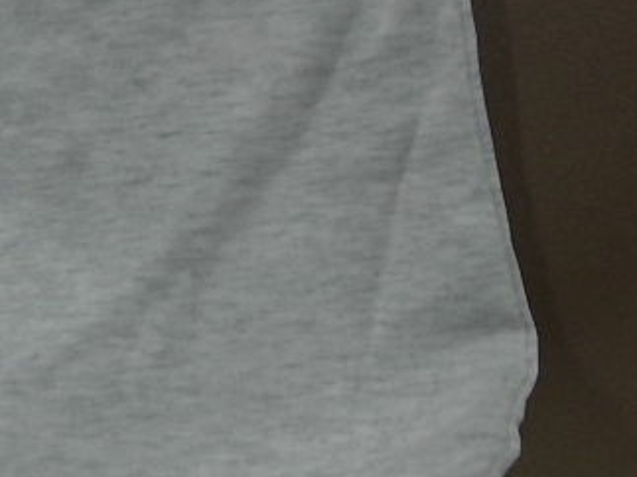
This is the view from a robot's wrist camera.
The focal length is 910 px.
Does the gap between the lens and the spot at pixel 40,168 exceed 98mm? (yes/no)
yes
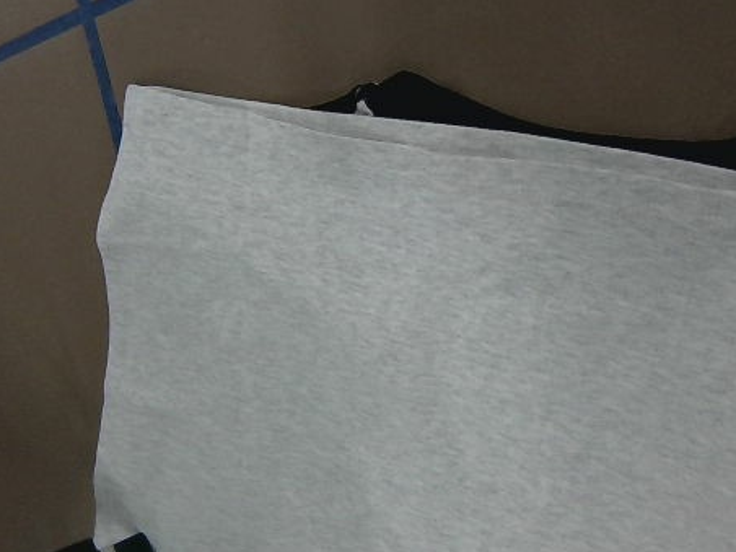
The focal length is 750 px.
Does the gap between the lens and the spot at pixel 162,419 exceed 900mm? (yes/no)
no
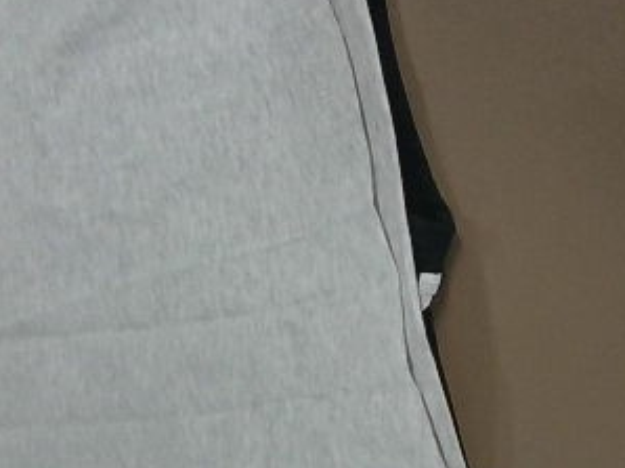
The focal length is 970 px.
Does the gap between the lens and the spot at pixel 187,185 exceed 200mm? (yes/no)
yes
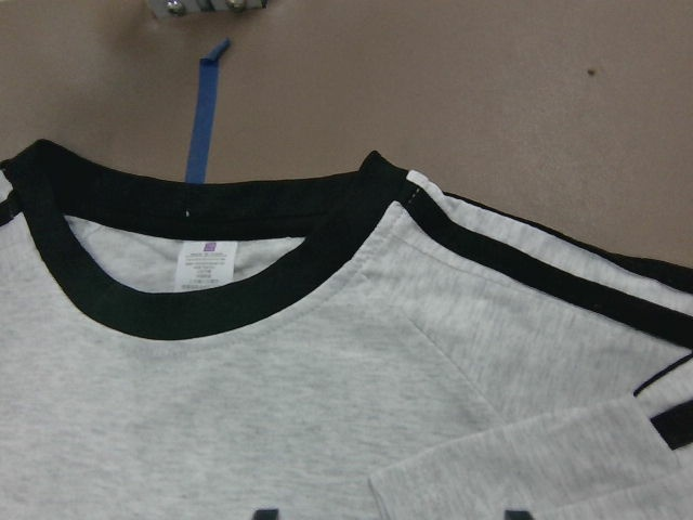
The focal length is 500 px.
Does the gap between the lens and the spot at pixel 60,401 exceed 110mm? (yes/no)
yes
